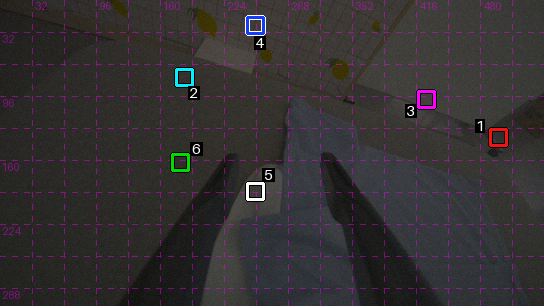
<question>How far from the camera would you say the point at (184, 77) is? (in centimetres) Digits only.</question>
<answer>36.5</answer>
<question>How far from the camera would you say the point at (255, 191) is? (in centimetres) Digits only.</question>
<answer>26.1</answer>
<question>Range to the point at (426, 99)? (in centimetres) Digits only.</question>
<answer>123.0</answer>
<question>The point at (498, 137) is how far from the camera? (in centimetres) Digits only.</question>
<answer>140.7</answer>
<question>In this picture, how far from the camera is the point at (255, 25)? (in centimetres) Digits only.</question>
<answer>80.8</answer>
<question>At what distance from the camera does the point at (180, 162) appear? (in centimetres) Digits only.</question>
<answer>26.1</answer>
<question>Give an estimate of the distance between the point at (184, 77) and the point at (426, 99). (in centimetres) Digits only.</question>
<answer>140.4</answer>
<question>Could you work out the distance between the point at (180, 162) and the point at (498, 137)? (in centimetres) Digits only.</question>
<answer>209.5</answer>
